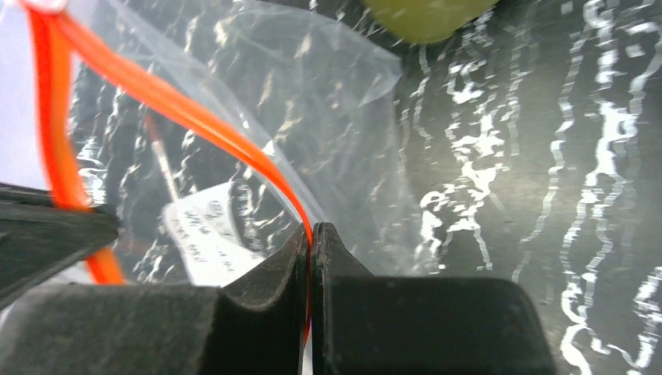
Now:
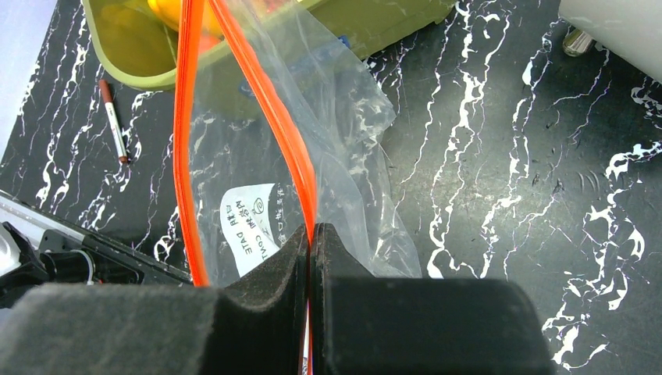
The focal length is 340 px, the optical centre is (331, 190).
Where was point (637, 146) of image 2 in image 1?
out of view
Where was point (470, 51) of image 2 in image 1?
[610, 74]
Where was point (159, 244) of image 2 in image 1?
hidden
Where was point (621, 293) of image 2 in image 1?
out of view
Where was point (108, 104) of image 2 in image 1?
[156, 143]
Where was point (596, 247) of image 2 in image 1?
out of view
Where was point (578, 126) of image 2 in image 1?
out of view
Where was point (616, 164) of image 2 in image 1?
out of view
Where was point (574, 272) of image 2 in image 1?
out of view
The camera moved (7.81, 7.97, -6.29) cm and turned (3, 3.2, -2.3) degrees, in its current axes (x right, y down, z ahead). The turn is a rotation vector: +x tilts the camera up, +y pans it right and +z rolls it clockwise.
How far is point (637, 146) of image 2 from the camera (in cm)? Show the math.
Match in image 1: out of view, so can't triangulate
Depth ~ 32.2 cm
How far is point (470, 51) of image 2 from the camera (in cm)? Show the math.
Match in image 1: (610, 74)
Lens distortion: small
Corrected for the turn = (610, 74) rotated by (-3, -3.2, 2.3) degrees = (580, 108)
Parallax in x = 580 - 470 = 110 px
Pixels from centre = 580 - 331 = 249 px
Depth = (focal length * move right - pixels from centre * move ahead) / parallax = (340 * 7.81 - 249 * (-6.29)) / 110 = (2655.4 - (-1566.21)) / 110 = 4221.61 / 110 = 38.4 cm
